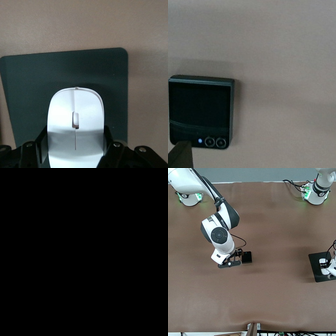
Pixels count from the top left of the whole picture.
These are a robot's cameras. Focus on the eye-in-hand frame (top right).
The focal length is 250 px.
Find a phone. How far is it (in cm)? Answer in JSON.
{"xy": [200, 112], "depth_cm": 27.7}
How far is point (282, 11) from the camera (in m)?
0.271
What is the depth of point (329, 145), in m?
0.298
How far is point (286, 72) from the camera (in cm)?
28.3
